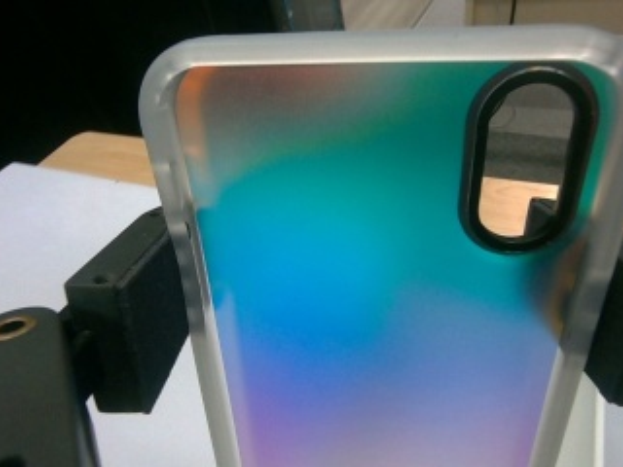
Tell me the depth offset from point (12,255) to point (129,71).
94.7 centimeters farther.
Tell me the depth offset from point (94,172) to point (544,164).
71.2 centimeters farther.
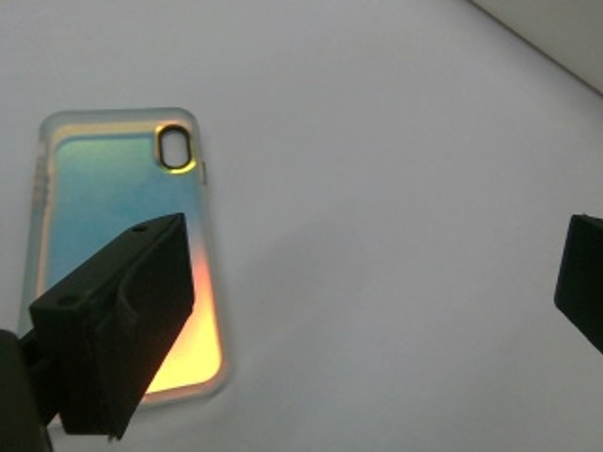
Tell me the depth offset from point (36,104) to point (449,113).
5.5 centimeters farther.
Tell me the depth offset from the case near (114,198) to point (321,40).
9.7 centimeters farther.
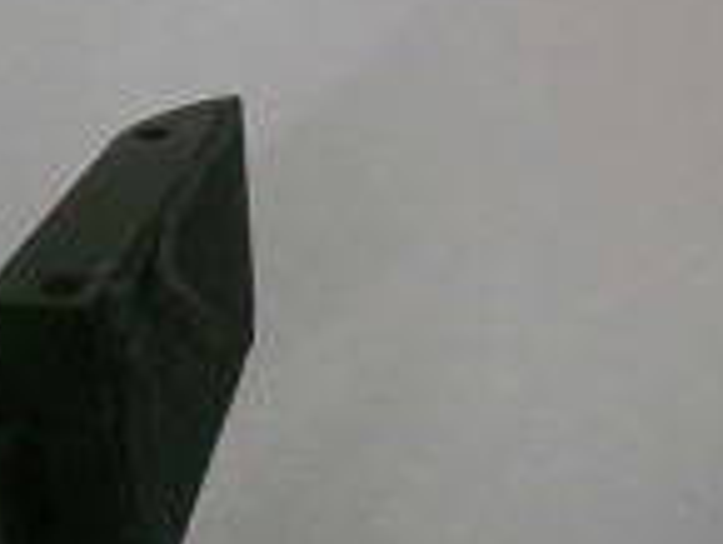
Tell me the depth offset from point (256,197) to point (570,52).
3.0 centimeters farther.
